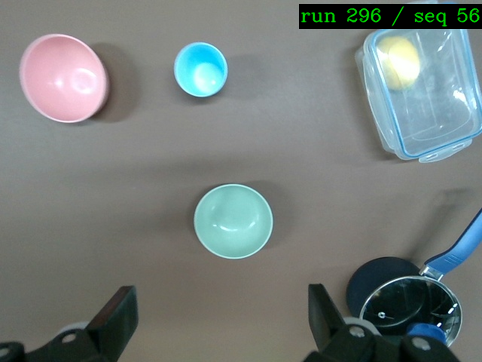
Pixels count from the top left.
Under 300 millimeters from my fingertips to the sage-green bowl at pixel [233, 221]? No
